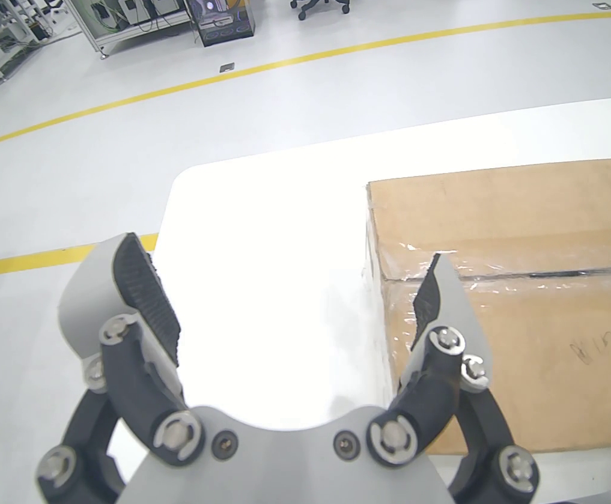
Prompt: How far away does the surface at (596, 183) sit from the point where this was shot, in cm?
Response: 26.4 centimetres

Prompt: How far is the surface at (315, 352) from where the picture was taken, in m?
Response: 0.388 metres

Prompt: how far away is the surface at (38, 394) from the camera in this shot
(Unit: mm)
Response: 1012 millimetres

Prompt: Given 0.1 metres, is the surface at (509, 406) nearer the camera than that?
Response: no

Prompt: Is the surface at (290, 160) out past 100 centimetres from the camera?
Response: no

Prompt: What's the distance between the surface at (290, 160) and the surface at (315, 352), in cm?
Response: 38.1 centimetres

